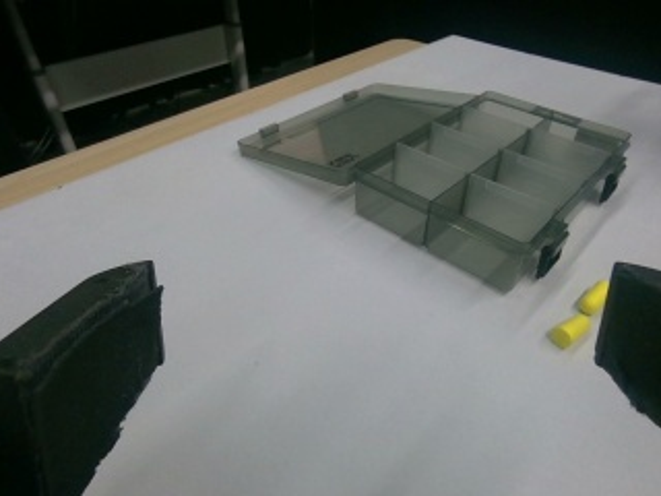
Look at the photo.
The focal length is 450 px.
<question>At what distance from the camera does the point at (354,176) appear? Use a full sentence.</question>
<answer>The camera's distance to the point at (354,176) comes out to 12.5 inches.</answer>
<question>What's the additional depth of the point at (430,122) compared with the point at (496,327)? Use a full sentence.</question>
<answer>The distance from the camera to the point at (430,122) minus the distance to the point at (496,327) comes out to 4.2 inches.</answer>
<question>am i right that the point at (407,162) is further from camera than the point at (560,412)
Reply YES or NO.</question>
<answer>YES</answer>
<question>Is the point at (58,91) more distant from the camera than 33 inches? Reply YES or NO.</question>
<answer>YES</answer>
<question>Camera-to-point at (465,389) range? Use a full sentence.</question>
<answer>The point at (465,389) appears at a camera distance of 9.1 inches.</answer>
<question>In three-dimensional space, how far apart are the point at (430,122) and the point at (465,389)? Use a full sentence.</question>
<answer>Measured point to point, the point at (430,122) and the point at (465,389) are 8.8 inches apart.</answer>
